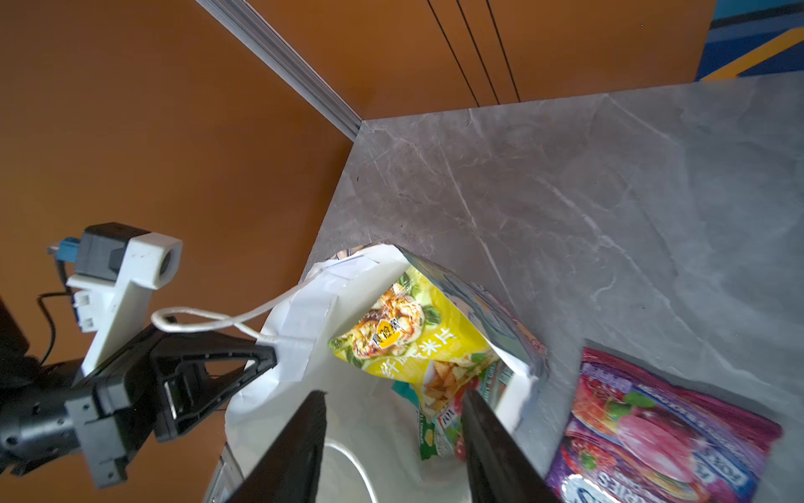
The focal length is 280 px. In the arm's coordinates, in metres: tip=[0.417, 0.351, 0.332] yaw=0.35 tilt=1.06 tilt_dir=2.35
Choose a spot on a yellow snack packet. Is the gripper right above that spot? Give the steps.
Yellow snack packet: pixel (418, 340)
Spot straight below the gripper: (550, 392)
Offset right in the picture ≈ -0.070 m
Offset up in the picture ≈ 0.042 m
Picture right, in the arm's axes = (cos(yaw), sin(yaw)) = (cos(0.35), sin(0.35)) = (0.939, 0.343)
Picture up, in the arm's axes = (-sin(yaw), cos(yaw)) = (-0.343, 0.939)
Move = offset right * picture right + offset up * picture up = -0.070 * (0.939, 0.343) + 0.042 * (-0.343, 0.939) = (-0.080, 0.015) m
Goal = tip + move = (0.417, 0.351) + (-0.080, 0.015) = (0.337, 0.366) m
Distance to move = sqrt((-0.080)^2 + 0.015^2) = 0.081 m
Lined up (within 0.02 m)? 0.081 >= 0.02, so no
